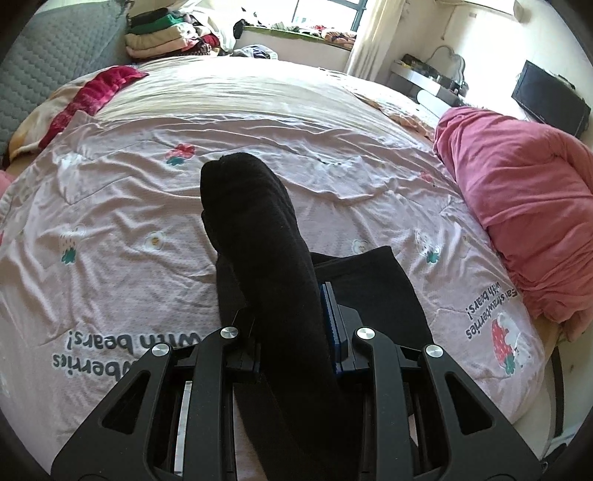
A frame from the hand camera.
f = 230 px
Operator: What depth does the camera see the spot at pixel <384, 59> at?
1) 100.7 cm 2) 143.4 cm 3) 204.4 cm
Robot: 3
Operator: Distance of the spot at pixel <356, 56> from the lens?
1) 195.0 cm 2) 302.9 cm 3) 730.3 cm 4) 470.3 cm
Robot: 1
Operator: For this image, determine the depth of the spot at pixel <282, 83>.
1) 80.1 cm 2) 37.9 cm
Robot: 1
